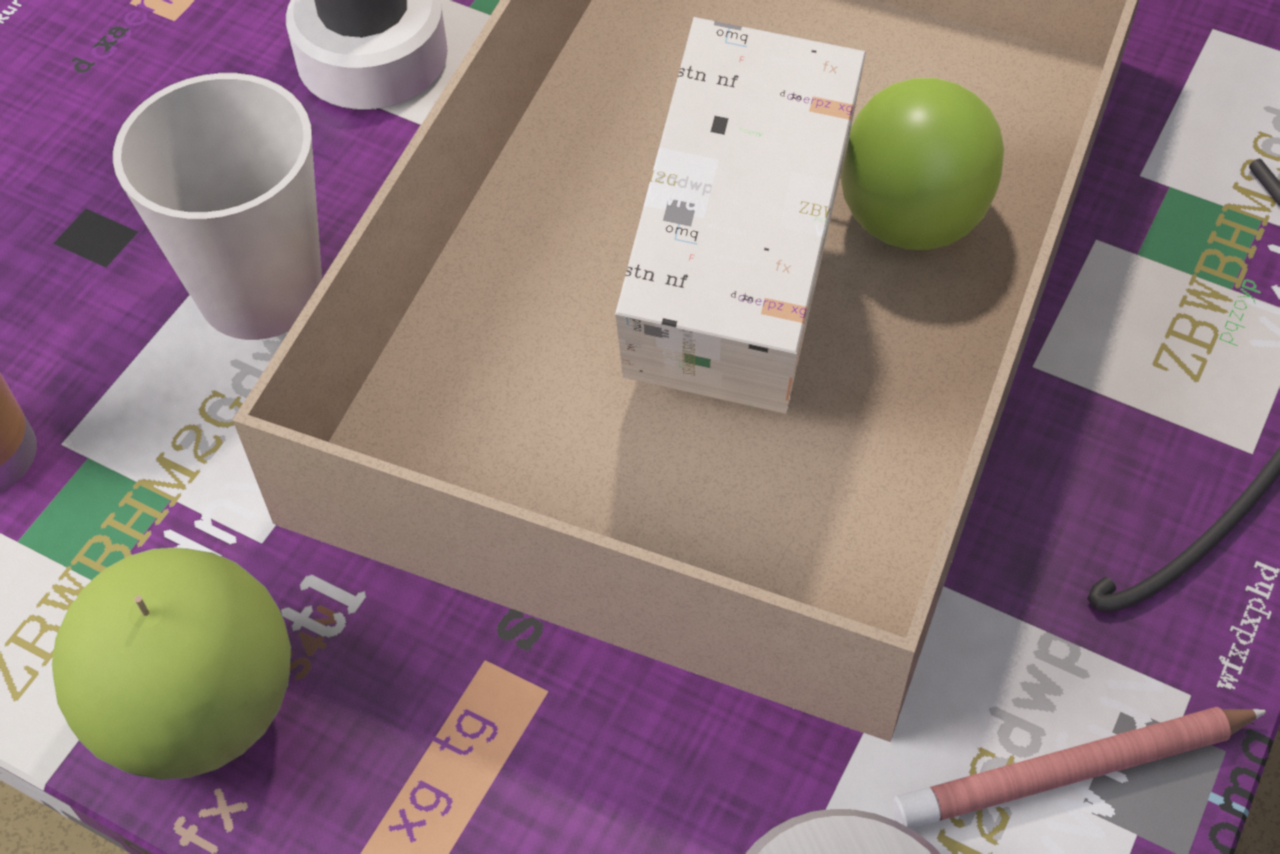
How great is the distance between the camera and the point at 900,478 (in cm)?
68.8

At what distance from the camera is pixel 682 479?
2.262ft

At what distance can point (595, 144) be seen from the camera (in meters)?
0.793

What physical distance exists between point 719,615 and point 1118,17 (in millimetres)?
382

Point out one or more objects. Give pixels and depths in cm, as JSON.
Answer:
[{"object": "marker", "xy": [1069, 766], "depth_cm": 60.8}]

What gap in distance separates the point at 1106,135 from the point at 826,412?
212mm

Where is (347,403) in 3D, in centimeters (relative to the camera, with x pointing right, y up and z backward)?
(-12.3, 1.0, -70.9)

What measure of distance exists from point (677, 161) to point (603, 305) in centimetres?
11.3

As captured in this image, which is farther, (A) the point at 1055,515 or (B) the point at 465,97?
(B) the point at 465,97

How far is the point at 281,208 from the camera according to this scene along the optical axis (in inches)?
26.32

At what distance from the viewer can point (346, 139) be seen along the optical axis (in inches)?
31.57

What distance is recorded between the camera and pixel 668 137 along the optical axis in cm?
64.5

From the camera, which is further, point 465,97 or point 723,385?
point 465,97

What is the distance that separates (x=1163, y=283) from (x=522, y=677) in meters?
0.333

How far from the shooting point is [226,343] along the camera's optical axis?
0.736 m

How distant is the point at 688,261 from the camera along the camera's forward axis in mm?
630

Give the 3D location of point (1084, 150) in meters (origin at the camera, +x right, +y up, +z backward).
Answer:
(0.181, 0.113, -0.689)

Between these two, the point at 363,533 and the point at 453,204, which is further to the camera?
the point at 453,204
